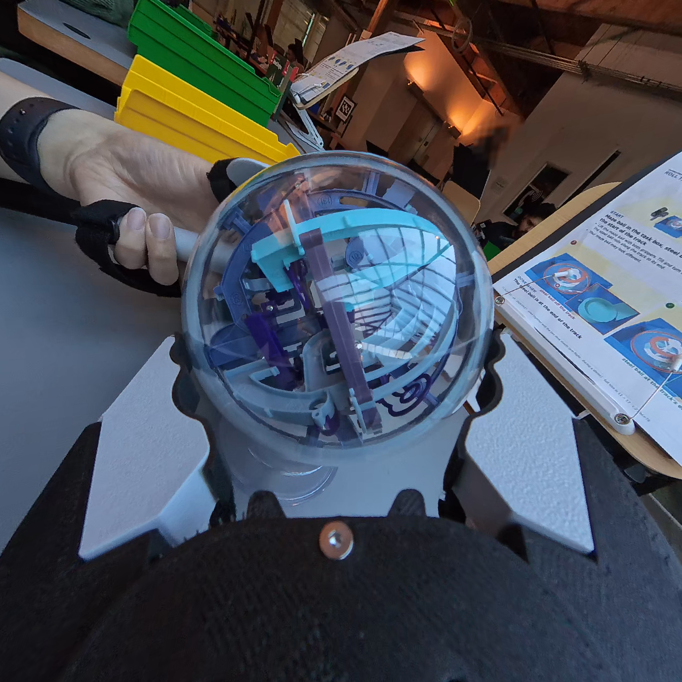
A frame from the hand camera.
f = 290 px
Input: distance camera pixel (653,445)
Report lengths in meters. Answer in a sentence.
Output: Looking through the camera, pixel (653,445) is about 0.298 m away.
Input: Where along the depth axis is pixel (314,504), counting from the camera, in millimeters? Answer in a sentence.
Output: In this image, the depth of pixel (314,504) is roughly 215 mm.
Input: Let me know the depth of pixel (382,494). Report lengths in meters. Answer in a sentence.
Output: Pixel (382,494) appears at a camera distance of 0.253 m.
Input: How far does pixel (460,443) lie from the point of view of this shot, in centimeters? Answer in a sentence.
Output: From where the picture was taken, pixel (460,443) is about 7.2 cm away.
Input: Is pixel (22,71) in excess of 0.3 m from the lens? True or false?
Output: True
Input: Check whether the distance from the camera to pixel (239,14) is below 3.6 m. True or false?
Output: False
